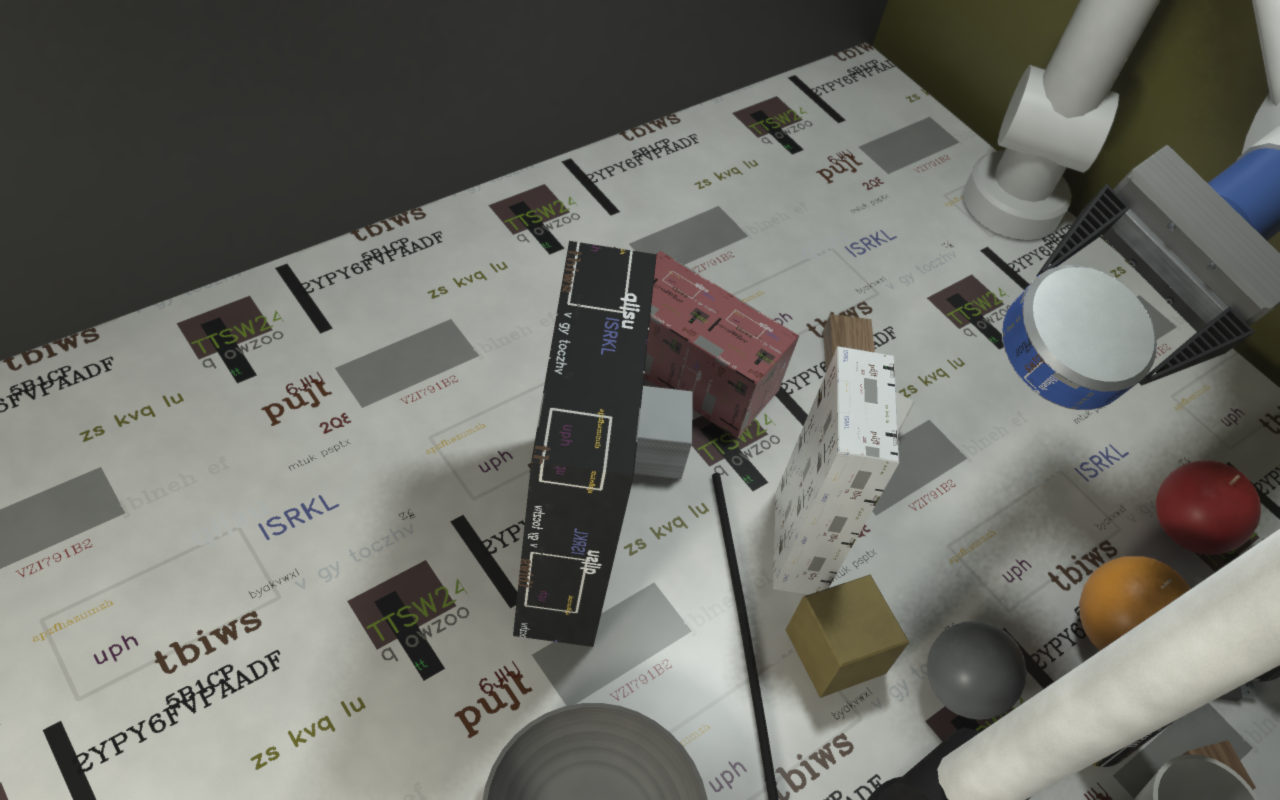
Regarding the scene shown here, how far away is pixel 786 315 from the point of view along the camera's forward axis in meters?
1.02

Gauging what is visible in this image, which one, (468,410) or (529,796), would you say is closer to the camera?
(529,796)

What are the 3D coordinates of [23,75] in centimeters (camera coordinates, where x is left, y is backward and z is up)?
(39.4, -72.9, 20.7)

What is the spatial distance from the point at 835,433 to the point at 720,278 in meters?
0.34

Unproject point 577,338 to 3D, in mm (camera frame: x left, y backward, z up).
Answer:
(37, -684, 37)

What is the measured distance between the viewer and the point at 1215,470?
0.89 m

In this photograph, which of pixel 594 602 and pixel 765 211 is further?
pixel 765 211

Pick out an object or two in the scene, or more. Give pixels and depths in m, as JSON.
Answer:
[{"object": "cube", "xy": [846, 635], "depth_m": 0.774}, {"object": "box", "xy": [584, 443], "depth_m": 0.639}]

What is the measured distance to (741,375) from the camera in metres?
0.88

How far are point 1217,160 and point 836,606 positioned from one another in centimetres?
59.5

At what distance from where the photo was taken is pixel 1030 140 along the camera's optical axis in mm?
1047

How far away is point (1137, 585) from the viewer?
81.0cm

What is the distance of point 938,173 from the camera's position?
1169 mm

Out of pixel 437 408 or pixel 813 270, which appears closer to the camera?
pixel 437 408

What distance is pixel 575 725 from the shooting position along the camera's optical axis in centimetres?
74.6

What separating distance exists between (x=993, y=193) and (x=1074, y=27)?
0.18 m

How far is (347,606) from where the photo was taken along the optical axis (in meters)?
0.80

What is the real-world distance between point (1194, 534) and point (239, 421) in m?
0.74
